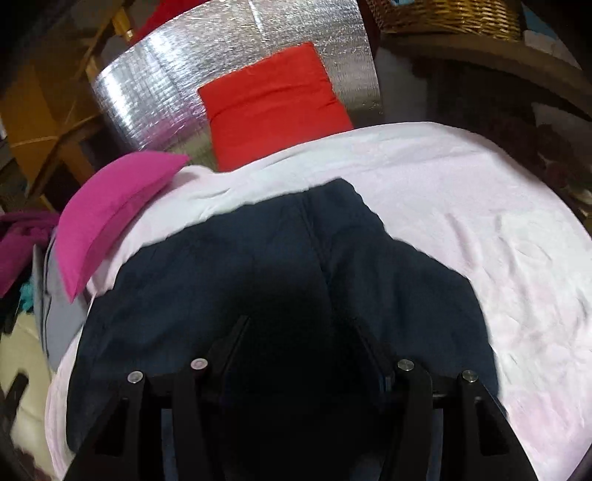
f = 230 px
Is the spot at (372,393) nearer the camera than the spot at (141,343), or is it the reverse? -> The spot at (372,393).
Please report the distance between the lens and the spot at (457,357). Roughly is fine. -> 10 cm.
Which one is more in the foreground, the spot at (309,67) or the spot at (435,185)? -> The spot at (435,185).
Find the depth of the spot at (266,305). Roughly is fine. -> 16 cm.
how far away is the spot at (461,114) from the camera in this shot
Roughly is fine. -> 56 cm.
